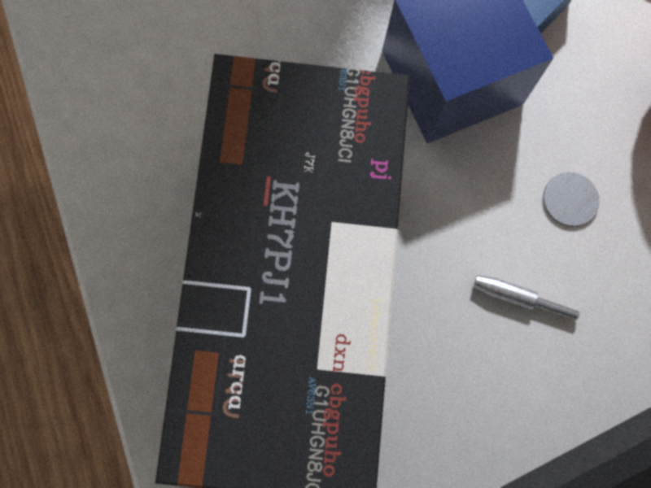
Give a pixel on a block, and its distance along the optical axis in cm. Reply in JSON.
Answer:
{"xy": [464, 59], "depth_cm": 35.1}

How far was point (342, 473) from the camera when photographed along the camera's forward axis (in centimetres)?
28.0

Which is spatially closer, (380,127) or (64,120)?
(380,127)

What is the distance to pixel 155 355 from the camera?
36.3cm

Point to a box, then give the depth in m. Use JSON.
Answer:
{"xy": [287, 280], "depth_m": 0.293}

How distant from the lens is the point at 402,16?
1.166 feet

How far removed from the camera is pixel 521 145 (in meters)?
0.392

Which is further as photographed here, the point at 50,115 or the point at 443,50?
the point at 50,115

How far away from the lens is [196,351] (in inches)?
11.27

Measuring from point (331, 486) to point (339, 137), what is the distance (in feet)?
0.355

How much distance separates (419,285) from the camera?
1.230ft

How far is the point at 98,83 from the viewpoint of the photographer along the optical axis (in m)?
0.389

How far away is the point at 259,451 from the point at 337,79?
121 millimetres

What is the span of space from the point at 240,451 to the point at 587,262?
0.172 metres

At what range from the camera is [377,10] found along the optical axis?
40.3 cm

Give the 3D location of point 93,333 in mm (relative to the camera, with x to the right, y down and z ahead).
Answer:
(-88, 34, 365)

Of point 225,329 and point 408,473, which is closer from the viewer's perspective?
point 225,329

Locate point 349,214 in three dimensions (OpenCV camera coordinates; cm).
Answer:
(0.8, -0.9, 29.9)

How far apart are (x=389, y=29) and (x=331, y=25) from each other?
33 millimetres
